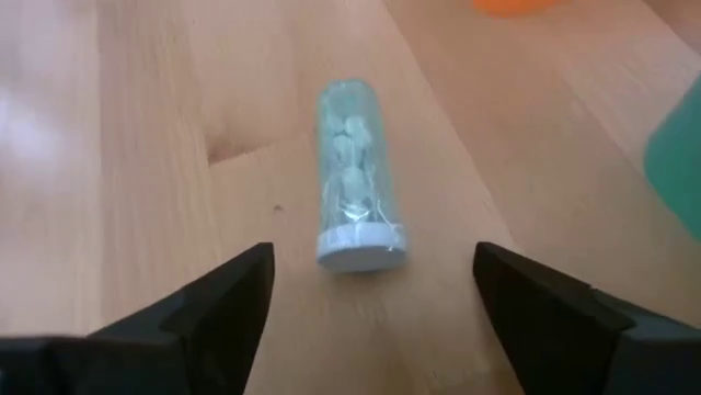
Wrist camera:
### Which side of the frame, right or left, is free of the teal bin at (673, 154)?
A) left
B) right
A)

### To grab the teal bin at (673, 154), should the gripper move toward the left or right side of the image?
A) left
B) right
B)

